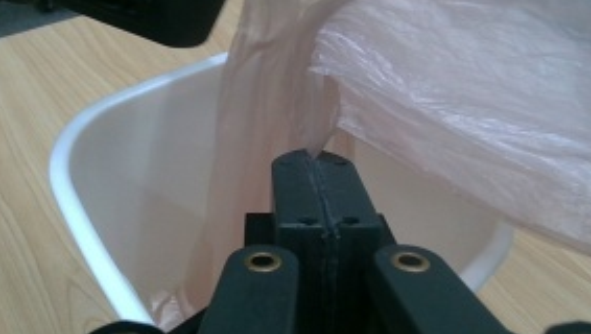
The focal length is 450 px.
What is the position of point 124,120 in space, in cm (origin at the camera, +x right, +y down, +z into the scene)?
(-6.4, -1.8, 16.5)

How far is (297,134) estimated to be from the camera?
123mm

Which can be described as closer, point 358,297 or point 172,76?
point 358,297

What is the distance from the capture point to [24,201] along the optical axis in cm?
30.3

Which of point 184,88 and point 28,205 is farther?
point 28,205

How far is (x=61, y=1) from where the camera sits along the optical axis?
0.11 m

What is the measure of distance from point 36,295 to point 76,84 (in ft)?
0.65

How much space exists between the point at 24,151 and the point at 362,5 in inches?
12.04

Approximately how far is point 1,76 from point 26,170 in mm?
119

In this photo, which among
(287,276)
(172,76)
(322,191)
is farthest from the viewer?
(172,76)

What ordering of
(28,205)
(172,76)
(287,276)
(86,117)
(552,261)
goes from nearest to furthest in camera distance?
1. (287,276)
2. (86,117)
3. (172,76)
4. (28,205)
5. (552,261)

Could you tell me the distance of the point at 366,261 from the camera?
0.08 meters

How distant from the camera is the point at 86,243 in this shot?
118mm

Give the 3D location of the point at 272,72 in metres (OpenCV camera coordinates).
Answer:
(-0.007, -0.027, 0.128)

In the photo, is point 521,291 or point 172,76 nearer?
point 172,76

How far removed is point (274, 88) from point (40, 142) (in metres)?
0.28

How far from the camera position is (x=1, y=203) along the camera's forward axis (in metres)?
0.30

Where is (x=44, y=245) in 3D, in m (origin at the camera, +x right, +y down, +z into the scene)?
(-0.163, 0.051, 0.284)

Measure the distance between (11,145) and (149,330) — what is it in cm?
34.2

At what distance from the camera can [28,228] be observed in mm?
291

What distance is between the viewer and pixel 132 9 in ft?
0.38

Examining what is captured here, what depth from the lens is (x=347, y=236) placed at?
0.08 meters

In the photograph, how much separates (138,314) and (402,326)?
0.189ft
